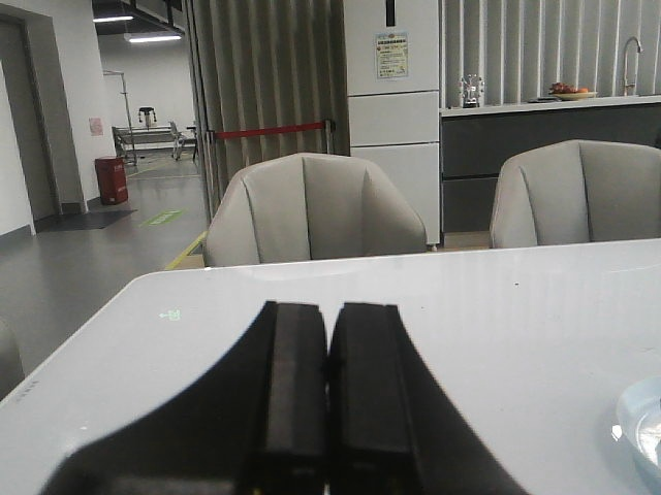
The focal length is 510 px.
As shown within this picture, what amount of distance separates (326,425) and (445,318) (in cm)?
59.6

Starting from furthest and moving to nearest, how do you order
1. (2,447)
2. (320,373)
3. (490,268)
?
1. (490,268)
2. (2,447)
3. (320,373)

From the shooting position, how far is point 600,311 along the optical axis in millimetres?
635

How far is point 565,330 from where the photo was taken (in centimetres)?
59.5

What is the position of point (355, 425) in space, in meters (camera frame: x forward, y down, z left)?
(0.075, 0.030, -0.004)

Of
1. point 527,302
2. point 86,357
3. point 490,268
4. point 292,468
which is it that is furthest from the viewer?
point 490,268

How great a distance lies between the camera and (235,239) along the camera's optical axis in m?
1.10

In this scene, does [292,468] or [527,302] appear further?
[527,302]

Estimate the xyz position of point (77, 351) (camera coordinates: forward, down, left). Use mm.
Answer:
(631, 157, 313)

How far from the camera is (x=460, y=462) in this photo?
0.07 meters

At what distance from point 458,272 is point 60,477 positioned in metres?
0.78

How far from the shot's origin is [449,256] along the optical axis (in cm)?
88.9

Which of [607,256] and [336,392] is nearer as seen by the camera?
[336,392]

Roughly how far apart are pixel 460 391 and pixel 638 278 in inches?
16.06

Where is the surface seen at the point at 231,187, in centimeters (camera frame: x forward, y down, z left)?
(117.5, -8.7, 23.1)

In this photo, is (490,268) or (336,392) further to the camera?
(490,268)

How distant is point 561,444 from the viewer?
1.332 ft

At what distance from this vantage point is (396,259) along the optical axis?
897 millimetres

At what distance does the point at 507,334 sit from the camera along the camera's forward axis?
0.59 m

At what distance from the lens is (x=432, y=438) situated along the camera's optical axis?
7.3 centimetres

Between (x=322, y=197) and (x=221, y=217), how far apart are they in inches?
9.60
